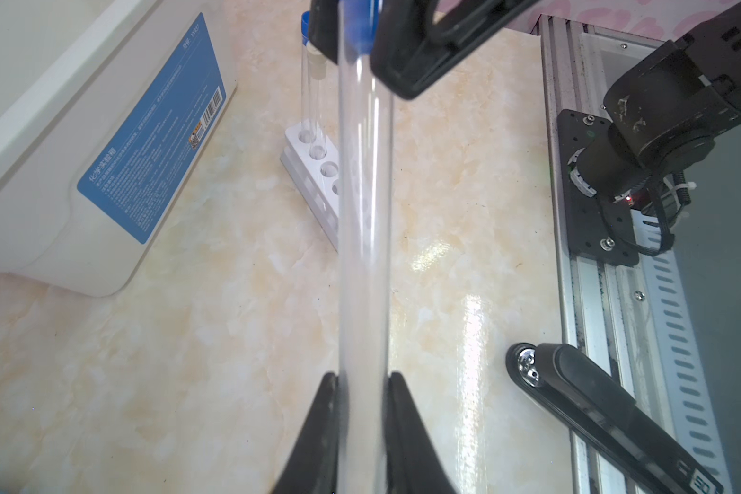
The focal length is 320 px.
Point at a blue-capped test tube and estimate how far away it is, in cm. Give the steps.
Pixel: (365, 98)
Edge pixels: (339, 217), (390, 217)
Size in pixels = 390 − 339 = 51 px
True size ≈ 1.3 cm
Distance = focal length × true size ÷ size in pixels = 320 × 1.3 ÷ 51 = 8.2 cm
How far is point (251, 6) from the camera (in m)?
0.481
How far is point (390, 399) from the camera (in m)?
0.080
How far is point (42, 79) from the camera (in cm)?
16.6
